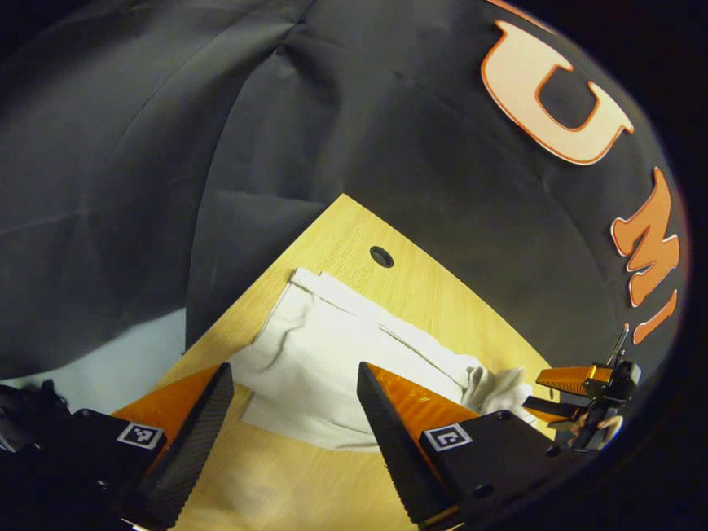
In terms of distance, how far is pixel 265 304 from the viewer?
0.917 ft

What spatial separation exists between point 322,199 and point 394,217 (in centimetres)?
16.8

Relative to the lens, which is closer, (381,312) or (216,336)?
(216,336)

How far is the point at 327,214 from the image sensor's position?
0.489 metres

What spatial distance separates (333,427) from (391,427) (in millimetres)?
171

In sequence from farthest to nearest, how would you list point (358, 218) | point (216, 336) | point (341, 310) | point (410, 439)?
point (358, 218) > point (341, 310) > point (216, 336) > point (410, 439)

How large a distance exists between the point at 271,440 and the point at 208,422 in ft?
0.472

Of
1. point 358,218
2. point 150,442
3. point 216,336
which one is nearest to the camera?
point 150,442

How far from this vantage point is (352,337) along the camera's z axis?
0.310m

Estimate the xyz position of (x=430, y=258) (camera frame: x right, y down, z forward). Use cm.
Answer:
(18.8, -1.9, 61.5)

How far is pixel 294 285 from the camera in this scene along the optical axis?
314mm

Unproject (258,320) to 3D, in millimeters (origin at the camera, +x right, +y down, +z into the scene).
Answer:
(-101, 68, 261)

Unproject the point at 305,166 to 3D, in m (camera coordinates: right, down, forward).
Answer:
(-0.090, -0.227, 0.484)

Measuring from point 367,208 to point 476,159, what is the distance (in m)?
0.271

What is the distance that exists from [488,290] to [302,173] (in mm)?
543

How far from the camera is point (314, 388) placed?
236 millimetres

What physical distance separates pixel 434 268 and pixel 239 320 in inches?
18.50

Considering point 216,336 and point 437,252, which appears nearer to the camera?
point 216,336

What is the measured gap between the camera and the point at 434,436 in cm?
7.0

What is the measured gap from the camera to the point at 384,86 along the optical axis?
1.186ft

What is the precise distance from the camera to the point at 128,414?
0.187 ft

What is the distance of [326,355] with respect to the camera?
271mm
